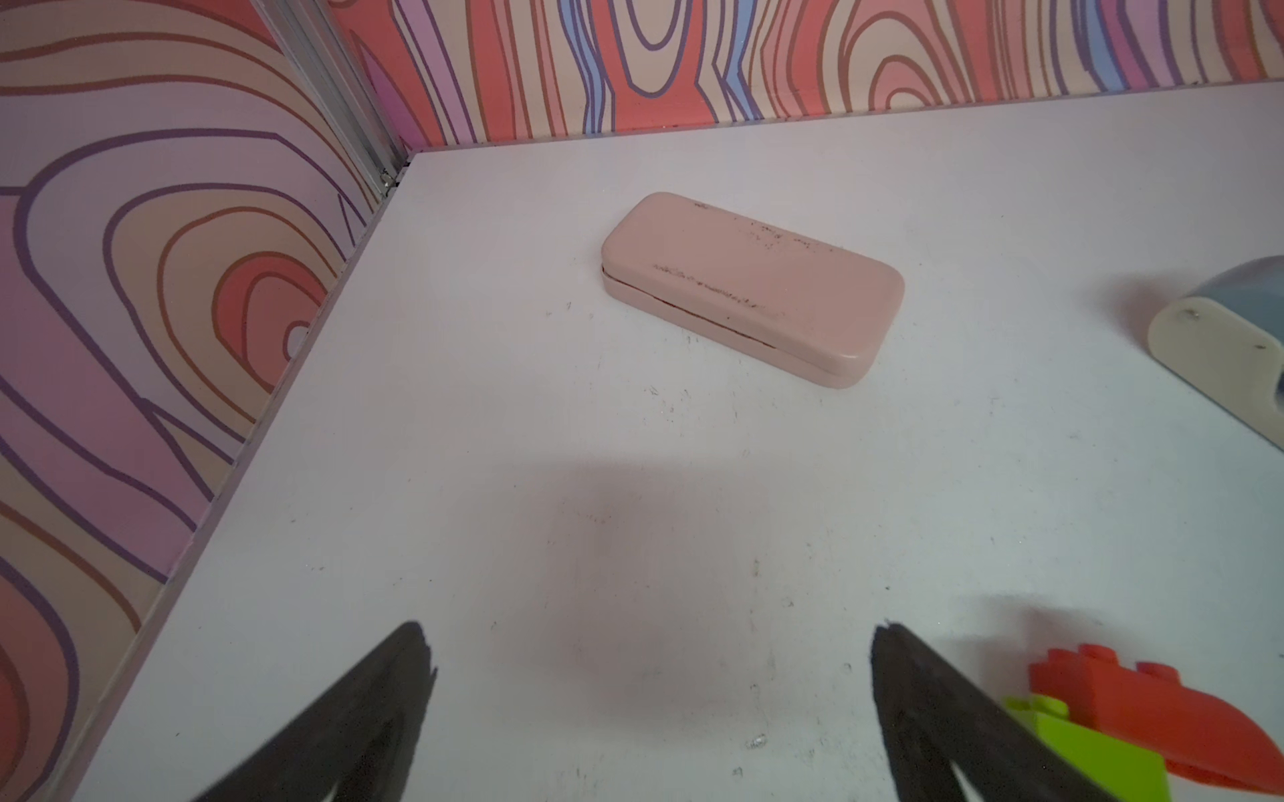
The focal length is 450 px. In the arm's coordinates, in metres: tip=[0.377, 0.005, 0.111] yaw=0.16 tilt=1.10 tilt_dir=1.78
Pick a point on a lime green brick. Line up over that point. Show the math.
Lime green brick: pixel (1121, 766)
Spot straight below the gripper: (665, 691)
Gap right in the image ~ 0.130 m
Gap up in the image ~ -0.021 m
Image right, in the arm's axes = (cos(yaw), sin(yaw)) = (cos(0.16), sin(0.16)) = (0.987, 0.159)
Image up, in the arm's axes = (-sin(yaw), cos(yaw)) = (-0.159, 0.987)
Move = gap right * image right + gap up * image up = 0.130 * (0.987, 0.159) + (-0.021) * (-0.159, 0.987) = (0.132, 0.000) m
Goal = tip + move = (0.377, 0.005) + (0.132, 0.000) = (0.509, 0.005) m
Length of the move = sqrt(0.132**2 + 0.000**2) = 0.132 m
Lined up to begin with (within 0.02 m)? 0.132 >= 0.02, so no
